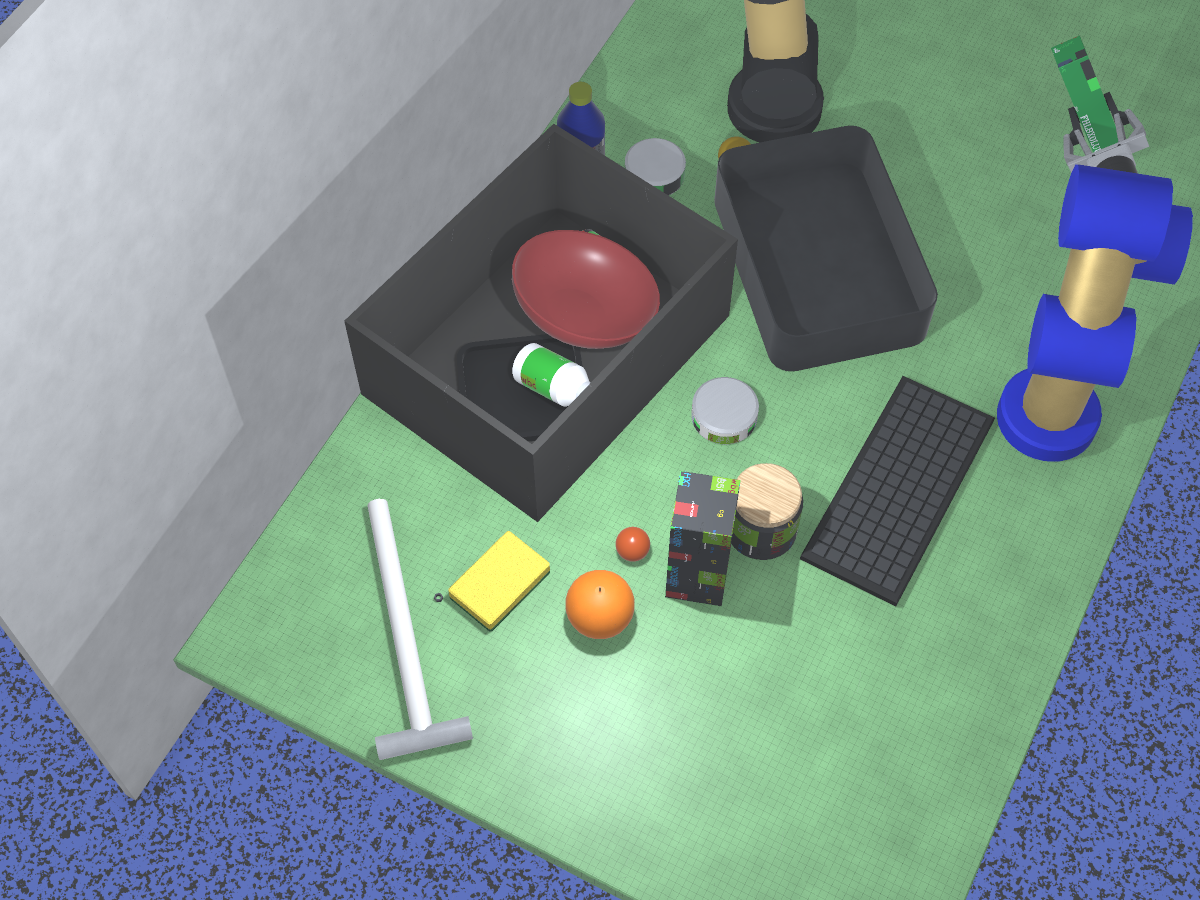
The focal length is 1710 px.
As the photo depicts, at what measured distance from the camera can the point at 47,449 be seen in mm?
2200

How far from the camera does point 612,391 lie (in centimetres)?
208.1

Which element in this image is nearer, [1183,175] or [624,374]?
[624,374]

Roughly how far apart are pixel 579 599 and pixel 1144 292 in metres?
0.906

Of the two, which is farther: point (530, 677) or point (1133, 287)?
point (1133, 287)

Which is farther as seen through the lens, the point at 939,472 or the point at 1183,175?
the point at 1183,175

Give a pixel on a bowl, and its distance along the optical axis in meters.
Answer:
(584, 288), 2.206 meters

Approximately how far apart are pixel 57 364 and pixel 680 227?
80.5cm

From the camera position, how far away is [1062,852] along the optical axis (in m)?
2.878

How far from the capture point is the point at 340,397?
3010 millimetres

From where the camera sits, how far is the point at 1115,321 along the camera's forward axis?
2.000 m

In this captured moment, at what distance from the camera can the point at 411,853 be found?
9.440 ft

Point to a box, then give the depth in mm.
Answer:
(1085, 93), 2256 mm

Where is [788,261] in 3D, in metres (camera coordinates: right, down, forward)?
(0.257, -0.257, 2.327)

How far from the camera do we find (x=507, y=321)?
7.473 ft

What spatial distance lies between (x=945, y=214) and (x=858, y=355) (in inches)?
10.87

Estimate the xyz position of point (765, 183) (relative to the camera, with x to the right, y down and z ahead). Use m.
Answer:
(0.232, -0.374, 2.394)

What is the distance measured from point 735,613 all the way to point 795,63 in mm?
772

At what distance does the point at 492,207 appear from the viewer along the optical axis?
7.230ft
